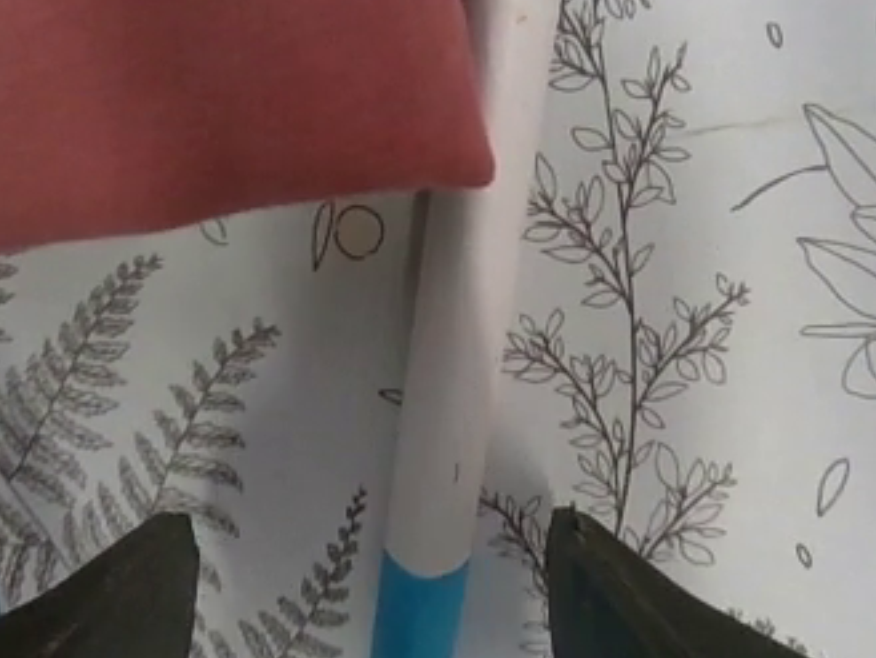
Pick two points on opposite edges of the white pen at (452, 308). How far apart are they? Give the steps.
Real size ≈ 1.3 cm
Edge pixels: (415, 303), (510, 316)
Size in pixels = √((510 − 415)² + (316 − 303)²) = 96 px
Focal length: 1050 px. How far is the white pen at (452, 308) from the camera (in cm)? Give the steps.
Distance from the camera = focal length × real size / size in pixels = 1050 × 1.3 / 96 = 14.2 cm
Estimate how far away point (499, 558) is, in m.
0.16
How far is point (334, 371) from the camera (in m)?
0.15
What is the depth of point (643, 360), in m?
0.15
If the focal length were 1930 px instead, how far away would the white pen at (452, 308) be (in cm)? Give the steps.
Distance from the camera = focal length × real size / size in pixels = 1930 × 1.3 / 96 = 26.1 cm
